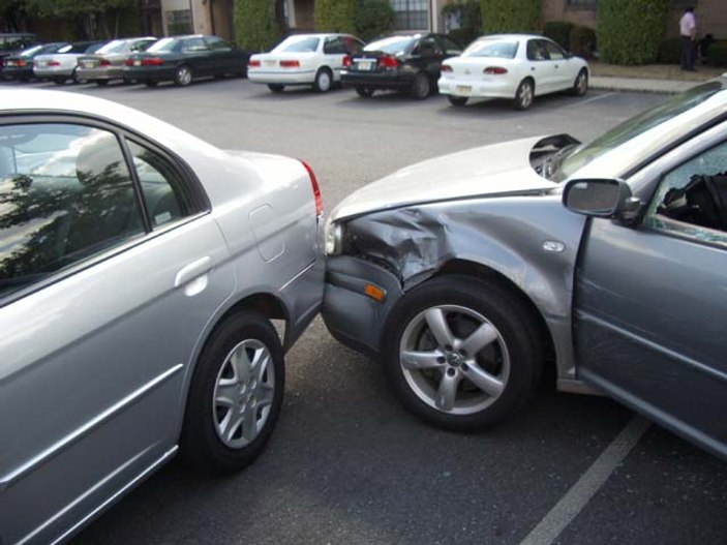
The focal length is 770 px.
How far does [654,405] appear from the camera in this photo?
3.03 meters

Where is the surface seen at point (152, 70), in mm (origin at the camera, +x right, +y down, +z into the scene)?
(-6238, -5963, 22844)

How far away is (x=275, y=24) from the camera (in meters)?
31.7

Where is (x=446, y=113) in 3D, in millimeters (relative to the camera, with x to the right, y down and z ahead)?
(1640, -3157, 15312)

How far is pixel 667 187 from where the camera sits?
10.1 ft

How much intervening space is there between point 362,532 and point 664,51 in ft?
73.1

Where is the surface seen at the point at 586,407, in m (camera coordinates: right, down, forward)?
(1.10, 0.67, 3.80)

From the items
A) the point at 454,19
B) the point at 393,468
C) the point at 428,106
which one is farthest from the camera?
the point at 454,19

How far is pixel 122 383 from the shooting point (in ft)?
8.70

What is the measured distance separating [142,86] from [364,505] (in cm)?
2408

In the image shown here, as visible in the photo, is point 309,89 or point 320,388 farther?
point 309,89

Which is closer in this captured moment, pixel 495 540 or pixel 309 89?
pixel 495 540

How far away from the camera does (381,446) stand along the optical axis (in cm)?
354

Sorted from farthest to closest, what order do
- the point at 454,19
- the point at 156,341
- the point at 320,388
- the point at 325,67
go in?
the point at 454,19 > the point at 325,67 > the point at 320,388 > the point at 156,341

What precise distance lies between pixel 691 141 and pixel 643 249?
1.56ft

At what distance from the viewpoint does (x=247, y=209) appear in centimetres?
346

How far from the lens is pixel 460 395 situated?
3660 mm

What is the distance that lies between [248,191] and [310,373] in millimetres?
1218

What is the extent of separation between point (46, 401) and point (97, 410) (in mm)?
228

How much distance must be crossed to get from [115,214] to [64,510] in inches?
42.1

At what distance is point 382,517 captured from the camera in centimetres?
305

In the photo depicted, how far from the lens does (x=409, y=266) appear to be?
366 centimetres

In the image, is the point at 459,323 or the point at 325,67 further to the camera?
the point at 325,67
